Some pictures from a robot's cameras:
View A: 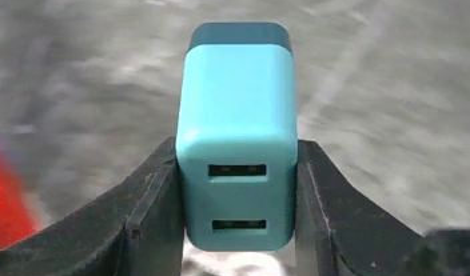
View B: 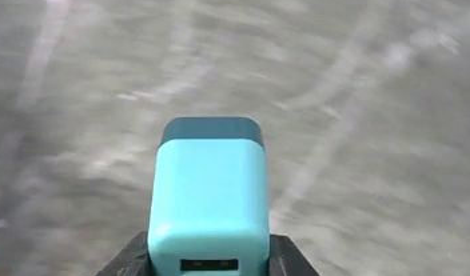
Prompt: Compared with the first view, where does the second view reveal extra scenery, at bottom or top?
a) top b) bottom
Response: a

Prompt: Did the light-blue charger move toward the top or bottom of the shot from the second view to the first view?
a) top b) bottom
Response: a

